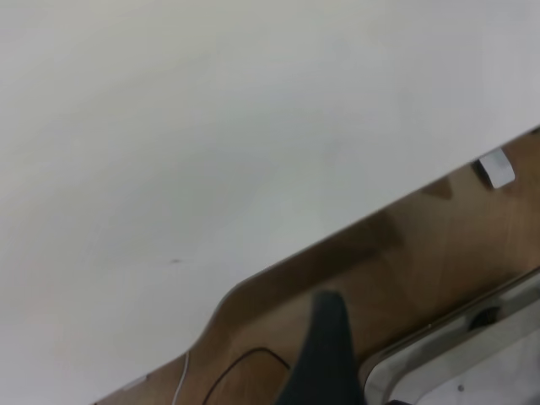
Check if the point at column 313, row 272 is closer to camera than the point at column 120, row 348. (yes/no) Answer: No
From where this photo was taken, how far away is the point at column 377, row 184? Roughly is fine. Answer: 13 in
What's the depth to the point at column 435, row 299? Roughly is fine. Answer: 18 in
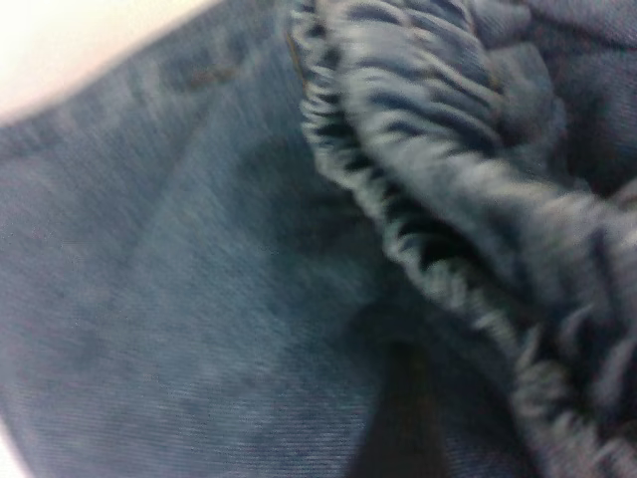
From where this photo was taken, how far away is the point at column 399, row 448? Roughly is fine. Answer: 3 in
What's the depth to the point at column 409, row 386? Roughly is fine. Answer: 4 in
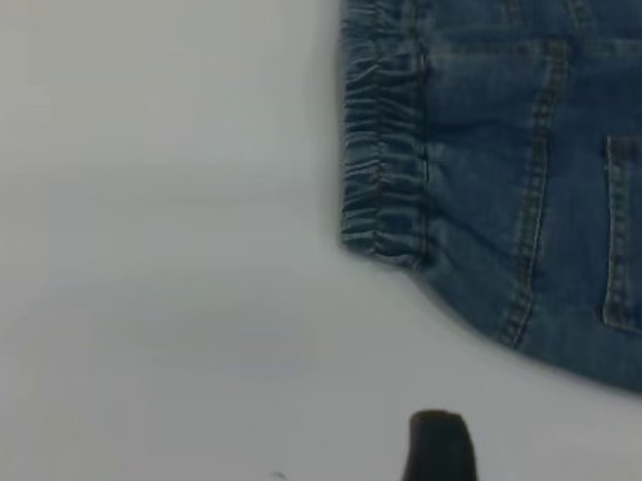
From where this photo was taken, how far away is the point at column 284, row 80? Roughly is fine. Answer: 17 in
What's the depth to the point at column 335, row 98? Roughly is fine. Answer: 17 in
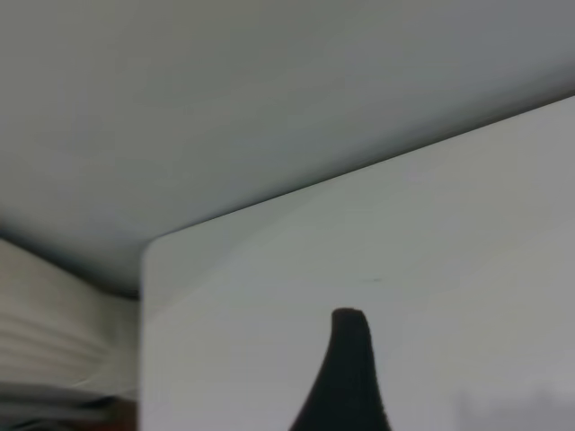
From where this photo was taken, how far away is the point at column 537, row 185? Roughly is fine. Answer: 20 in
What's the depth to the point at column 269, row 16? Roughly is fine. Answer: 17 in
